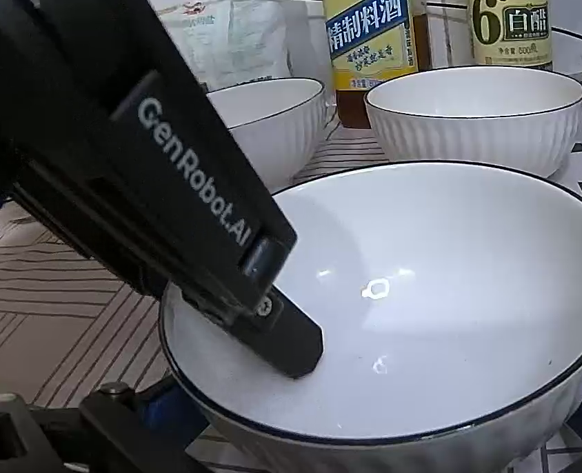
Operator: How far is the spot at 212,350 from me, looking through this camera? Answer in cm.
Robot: Estimated at 12.5 centimetres.
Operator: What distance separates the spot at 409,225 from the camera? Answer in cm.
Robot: It's roughly 16.2 centimetres from the lens.
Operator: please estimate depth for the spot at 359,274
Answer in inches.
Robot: Roughly 6.5 inches.
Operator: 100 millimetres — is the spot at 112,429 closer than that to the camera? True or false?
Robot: true
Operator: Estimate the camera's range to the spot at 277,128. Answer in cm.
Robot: About 27.2 centimetres.
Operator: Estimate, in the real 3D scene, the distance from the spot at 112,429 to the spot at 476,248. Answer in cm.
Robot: Straight line: 11.6 centimetres.
